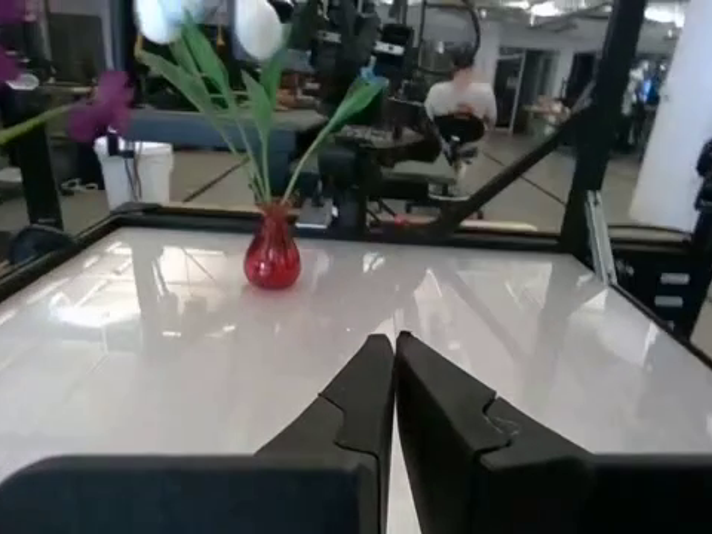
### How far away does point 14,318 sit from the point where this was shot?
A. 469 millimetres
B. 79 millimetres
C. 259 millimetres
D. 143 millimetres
A.

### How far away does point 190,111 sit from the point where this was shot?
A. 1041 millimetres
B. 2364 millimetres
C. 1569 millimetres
A.

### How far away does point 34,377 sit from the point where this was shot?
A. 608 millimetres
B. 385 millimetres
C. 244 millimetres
B.

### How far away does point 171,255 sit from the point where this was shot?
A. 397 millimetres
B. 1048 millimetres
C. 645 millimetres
C.

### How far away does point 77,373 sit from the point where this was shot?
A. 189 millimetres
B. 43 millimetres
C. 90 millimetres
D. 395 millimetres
D.

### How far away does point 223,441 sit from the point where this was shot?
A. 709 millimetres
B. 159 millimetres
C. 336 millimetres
C.

